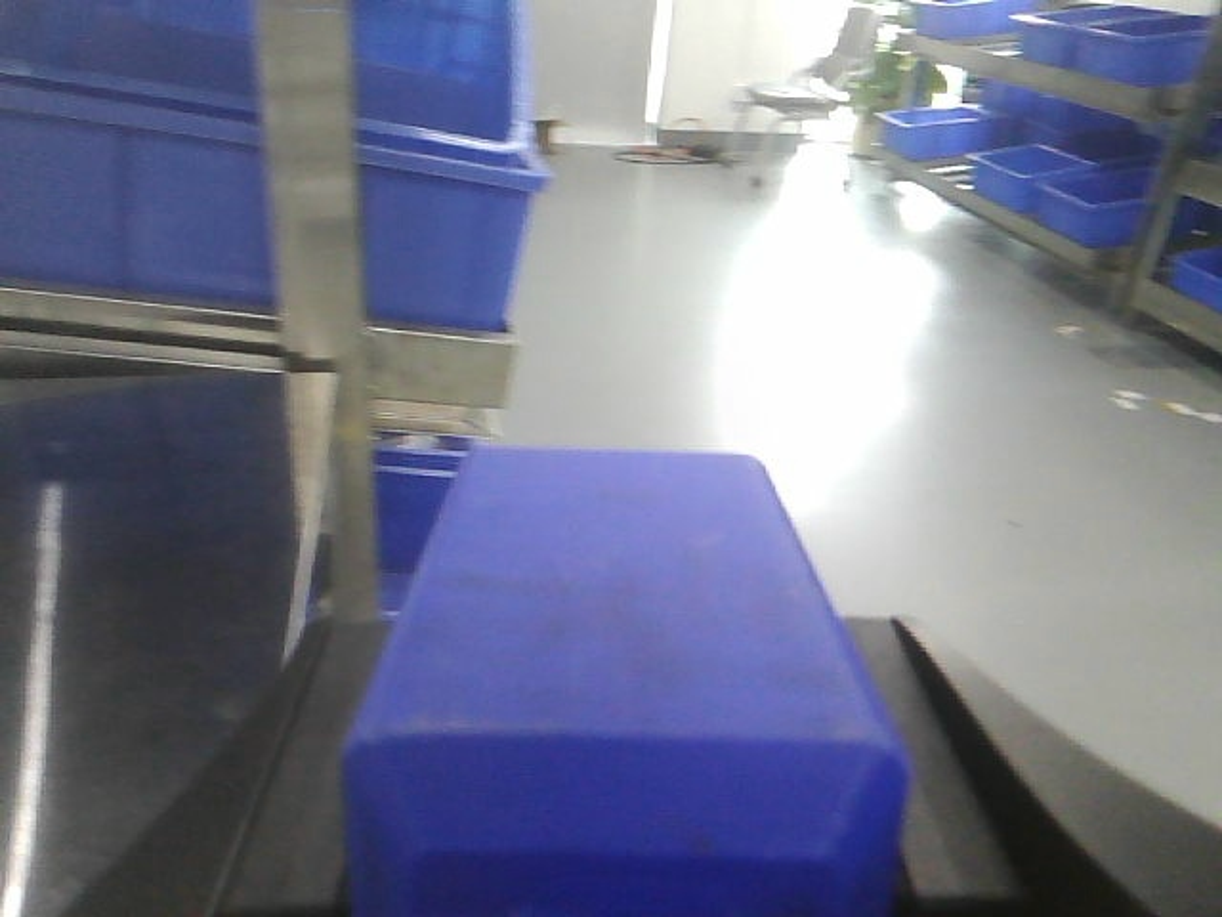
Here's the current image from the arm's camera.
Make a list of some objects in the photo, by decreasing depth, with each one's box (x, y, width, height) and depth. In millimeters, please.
1. blue plastic bin: [0, 0, 531, 141], 1047 mm
2. metal shelving rack: [0, 0, 517, 621], 821 mm

